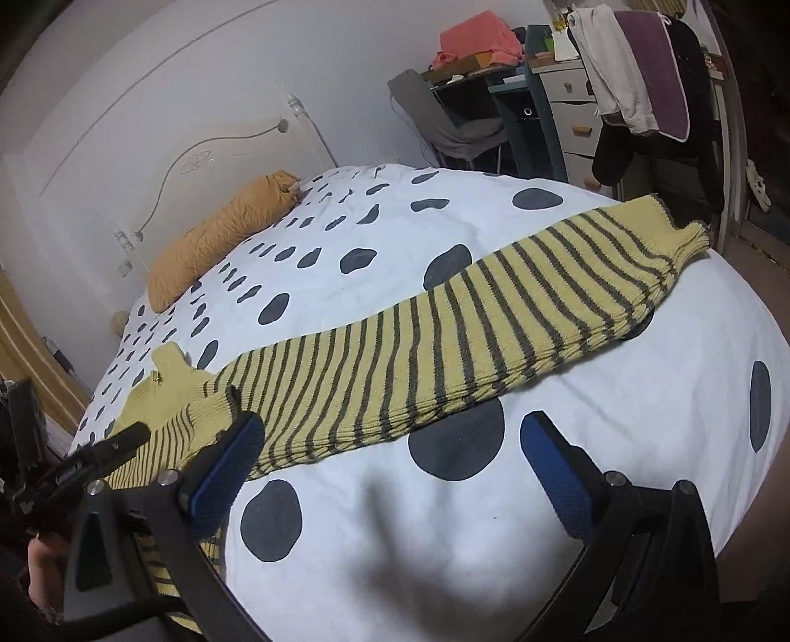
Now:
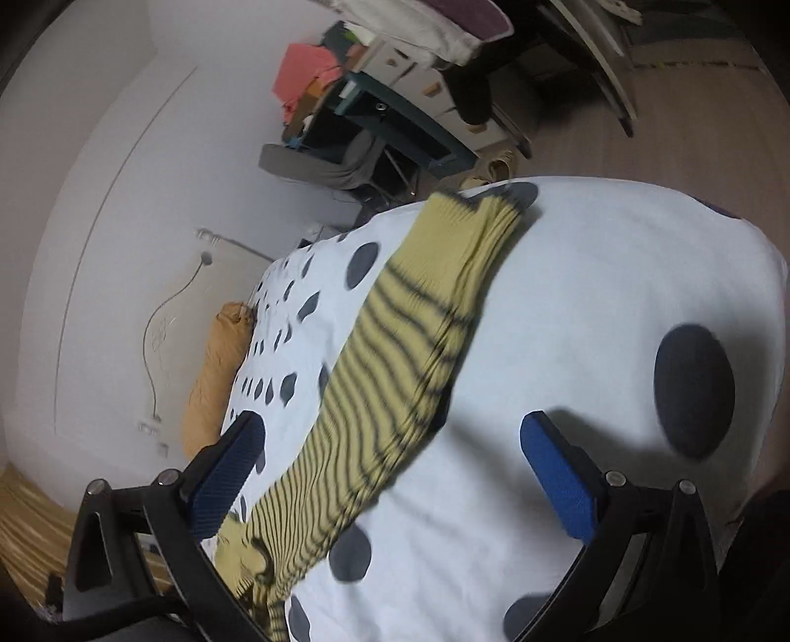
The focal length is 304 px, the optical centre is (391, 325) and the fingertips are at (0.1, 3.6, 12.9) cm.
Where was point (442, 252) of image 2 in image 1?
[660, 228]
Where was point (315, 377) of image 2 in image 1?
[422, 261]
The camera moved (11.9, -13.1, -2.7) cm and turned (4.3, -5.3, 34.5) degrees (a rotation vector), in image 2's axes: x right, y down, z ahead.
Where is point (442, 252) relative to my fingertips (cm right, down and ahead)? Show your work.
Same point in image 1: (660, 228)
Lens distortion: too large to triangulate
Depth by eye ≈ 18.7 cm
Right of the camera = (x − centre x) × depth ÷ focal length = (442 − 391) × 18.7 ÷ 304 = 3.1 cm
Down from the camera = (y − centre y) × depth ÷ focal length = (252 − 325) × 18.7 ÷ 304 = -4.5 cm
From the fingertips = (right, down, depth) − fingertips = (3.1, -4.5, 18.7) − (0.1, 3.6, 12.9) = (3.0, -8.1, 5.8) cm
If I closed now, would that point be between the fingertips? no
